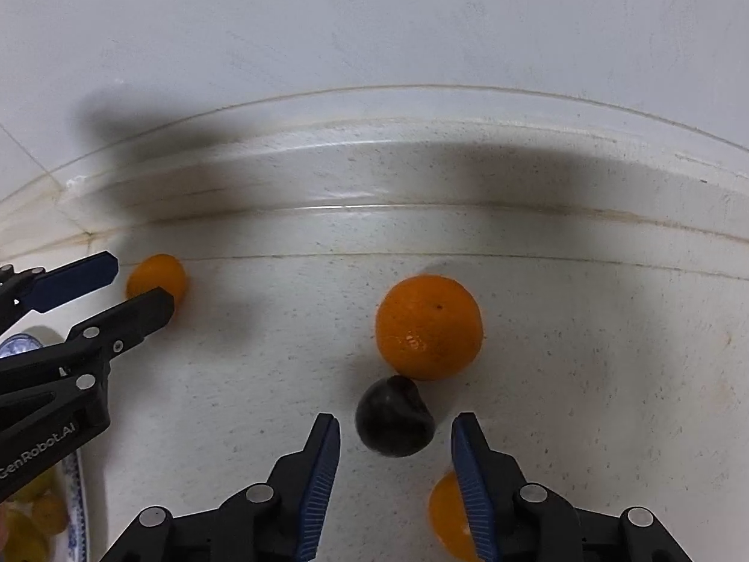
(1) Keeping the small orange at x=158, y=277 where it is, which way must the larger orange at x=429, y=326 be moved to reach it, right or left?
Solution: left
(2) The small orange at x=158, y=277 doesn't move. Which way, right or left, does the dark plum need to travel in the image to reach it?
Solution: left
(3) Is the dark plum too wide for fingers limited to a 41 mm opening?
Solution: nope
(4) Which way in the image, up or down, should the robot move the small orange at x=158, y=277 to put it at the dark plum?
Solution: down
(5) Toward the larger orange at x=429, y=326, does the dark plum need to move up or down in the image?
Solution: up
